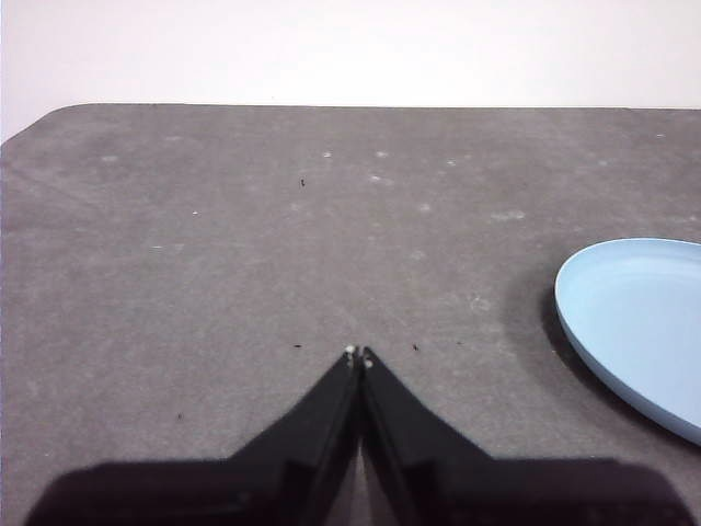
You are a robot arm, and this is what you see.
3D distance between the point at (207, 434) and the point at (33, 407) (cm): 9.5
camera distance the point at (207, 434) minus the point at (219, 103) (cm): -47.8
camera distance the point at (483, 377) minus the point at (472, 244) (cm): -12.6
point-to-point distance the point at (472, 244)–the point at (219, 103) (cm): 48.4
